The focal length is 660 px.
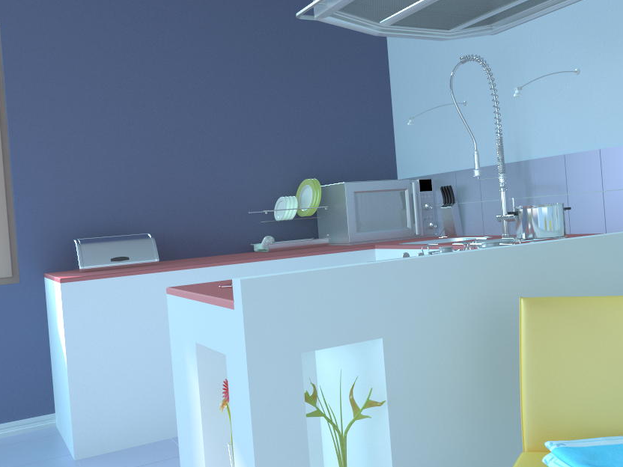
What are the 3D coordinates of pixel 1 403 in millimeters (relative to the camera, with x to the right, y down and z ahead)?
(-1462, 801, 3199)

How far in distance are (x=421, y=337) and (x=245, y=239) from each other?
225cm

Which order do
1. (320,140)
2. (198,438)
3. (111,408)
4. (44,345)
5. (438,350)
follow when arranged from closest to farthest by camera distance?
(438,350), (198,438), (111,408), (44,345), (320,140)

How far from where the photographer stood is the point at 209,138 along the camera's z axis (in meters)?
3.69

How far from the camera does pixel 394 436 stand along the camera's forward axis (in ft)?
5.21

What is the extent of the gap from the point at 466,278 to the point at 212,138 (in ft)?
7.55

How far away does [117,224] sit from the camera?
11.3ft

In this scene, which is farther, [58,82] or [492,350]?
[58,82]

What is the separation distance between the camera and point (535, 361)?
4.79ft

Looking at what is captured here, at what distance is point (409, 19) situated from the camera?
223 cm

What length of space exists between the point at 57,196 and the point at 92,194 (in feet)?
0.55

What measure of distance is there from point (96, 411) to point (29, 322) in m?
0.71

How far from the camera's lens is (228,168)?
3.73 meters

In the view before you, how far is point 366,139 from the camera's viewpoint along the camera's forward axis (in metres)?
4.16

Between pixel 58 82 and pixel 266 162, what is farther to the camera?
pixel 266 162

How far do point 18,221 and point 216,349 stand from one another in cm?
206

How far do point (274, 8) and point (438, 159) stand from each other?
131 cm

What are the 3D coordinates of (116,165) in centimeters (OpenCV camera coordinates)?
(-101, -35, 345)

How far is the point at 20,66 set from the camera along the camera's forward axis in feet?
10.7

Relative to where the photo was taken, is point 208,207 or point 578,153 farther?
point 208,207

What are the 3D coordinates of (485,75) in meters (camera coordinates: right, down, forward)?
(0.92, -0.83, 3.48)

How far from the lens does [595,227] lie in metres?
2.92

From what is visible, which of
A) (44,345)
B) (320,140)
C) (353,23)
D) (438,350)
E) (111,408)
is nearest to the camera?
(438,350)
